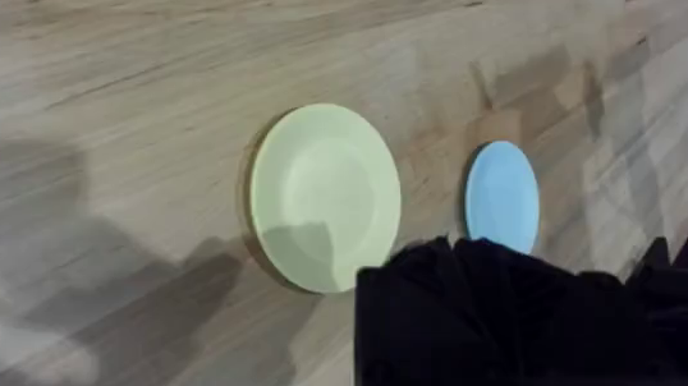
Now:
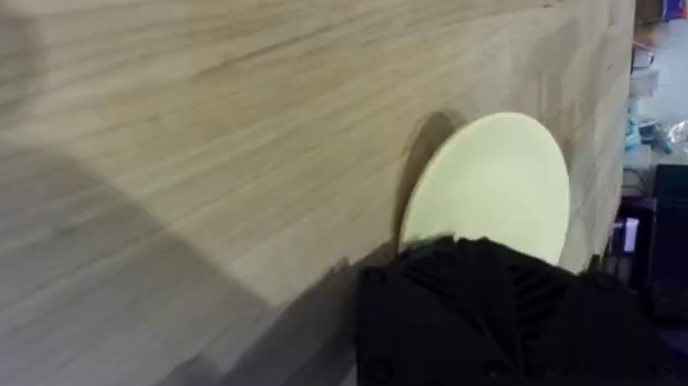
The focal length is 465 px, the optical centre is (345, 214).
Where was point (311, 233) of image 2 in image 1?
[161, 196]
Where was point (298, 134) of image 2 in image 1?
[140, 134]
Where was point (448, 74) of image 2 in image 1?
[313, 80]
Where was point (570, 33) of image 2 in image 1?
[534, 20]
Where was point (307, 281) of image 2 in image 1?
[163, 228]
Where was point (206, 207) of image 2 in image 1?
[64, 178]
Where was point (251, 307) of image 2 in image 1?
[110, 239]
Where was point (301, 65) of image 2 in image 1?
[135, 92]
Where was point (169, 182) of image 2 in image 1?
[34, 164]
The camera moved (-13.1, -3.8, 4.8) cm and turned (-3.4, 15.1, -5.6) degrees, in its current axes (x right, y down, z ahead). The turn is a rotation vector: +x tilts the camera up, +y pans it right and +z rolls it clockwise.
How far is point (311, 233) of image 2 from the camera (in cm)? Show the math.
Match in image 1: (161, 196)
Lens distortion: small
Corrected for the turn = (161, 196) rotated by (3.4, -15.1, 5.6) degrees = (2, 135)
Disparity in x = 2 - 311 = -309 px
Pixels from centre = 2 - 345 = -343 px
Depth = (focal length * move right - pixels from centre * move ahead) / disparity = (465 * (-13.1) - (-343) * 4.8) / (-309) = (-6091.5 - (-1646.4)) / (-309) = -4445.1 / (-309) = 14.4 cm
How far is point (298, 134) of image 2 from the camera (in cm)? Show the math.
Match in image 1: (140, 134)
Lens distortion: small
Corrected for the turn = (140, 134) rotated by (3.4, -15.1, 5.6) degrees = (-22, 58)
Disparity in x = -22 - 298 = -320 px
Pixels from centre = -22 - 345 = -367 px
Depth = (focal length * move right - pixels from centre * move ahead) / disparity = (465 * (-13.1) - (-367) * 4.8) / (-320) = (-6091.5 - (-1761.6)) / (-320) = -4329.9 / (-320) = 13.5 cm
